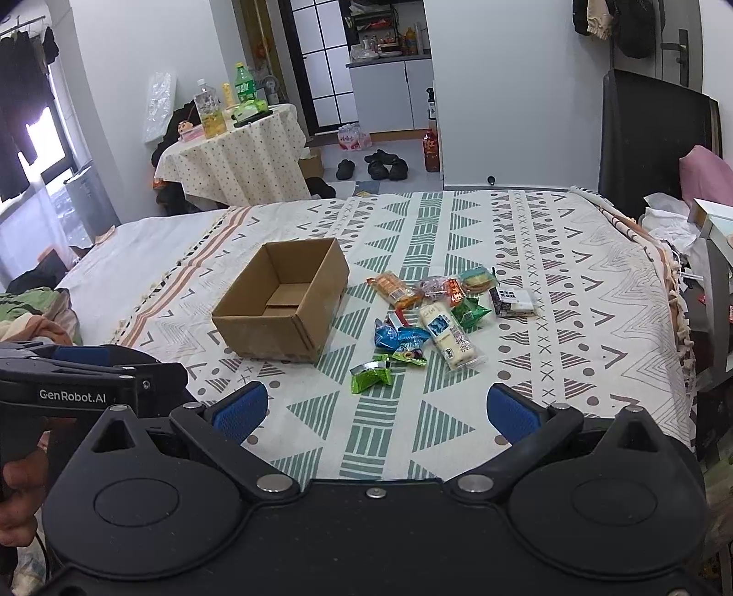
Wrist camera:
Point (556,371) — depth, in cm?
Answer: The depth of point (556,371) is 39.9cm.
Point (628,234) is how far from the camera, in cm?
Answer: From the viewpoint of this photo, point (628,234) is 53.5cm away.
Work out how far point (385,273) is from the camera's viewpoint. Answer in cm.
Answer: Point (385,273) appears at a camera distance of 59.6cm.
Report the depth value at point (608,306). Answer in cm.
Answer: Point (608,306) sits 45.7cm from the camera.
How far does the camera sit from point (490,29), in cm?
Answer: Measured from the camera, point (490,29) is 115.7cm away.
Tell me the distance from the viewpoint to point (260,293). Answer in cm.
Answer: The distance between the lens and point (260,293) is 58.2cm.
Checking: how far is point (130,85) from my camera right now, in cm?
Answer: In this image, the depth of point (130,85) is roughly 124.6cm.
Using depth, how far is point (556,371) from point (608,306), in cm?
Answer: Measured in 3D, the distance from point (556,371) to point (608,306) is 17.0cm.
